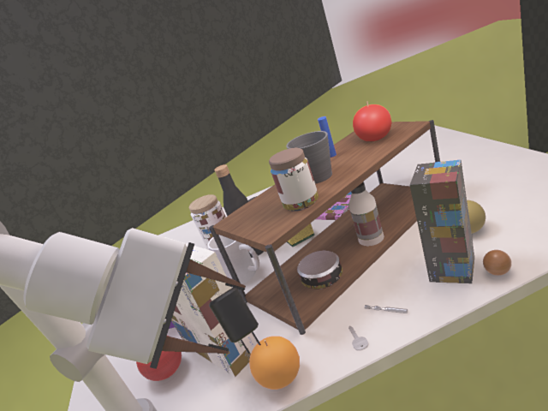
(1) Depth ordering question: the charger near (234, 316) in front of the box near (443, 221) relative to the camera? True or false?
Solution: True
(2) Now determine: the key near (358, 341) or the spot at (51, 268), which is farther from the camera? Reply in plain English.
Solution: My answer is the key near (358, 341).
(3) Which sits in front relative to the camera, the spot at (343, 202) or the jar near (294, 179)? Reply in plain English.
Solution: The jar near (294, 179) is closer to the camera.
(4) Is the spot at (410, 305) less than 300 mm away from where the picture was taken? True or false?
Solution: False
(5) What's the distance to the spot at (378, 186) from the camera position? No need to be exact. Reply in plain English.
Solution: The spot at (378, 186) sits about 1073 mm away.
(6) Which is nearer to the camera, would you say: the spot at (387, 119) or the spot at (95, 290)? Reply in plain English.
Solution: Going with the spot at (95, 290).
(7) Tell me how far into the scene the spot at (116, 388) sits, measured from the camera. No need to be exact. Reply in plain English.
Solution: It's 590 mm away.
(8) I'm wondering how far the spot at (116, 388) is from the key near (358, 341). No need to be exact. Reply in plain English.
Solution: approx 370 mm
